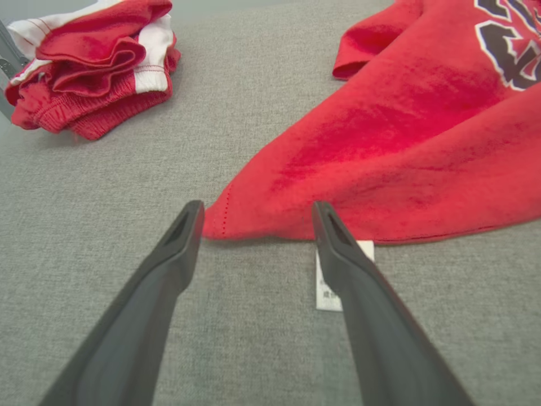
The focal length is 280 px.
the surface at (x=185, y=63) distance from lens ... 25.6cm
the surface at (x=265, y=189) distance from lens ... 13.5cm
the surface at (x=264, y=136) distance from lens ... 18.2cm
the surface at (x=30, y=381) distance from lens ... 11.8cm
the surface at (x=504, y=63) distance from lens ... 16.3cm
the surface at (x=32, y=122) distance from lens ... 18.1cm
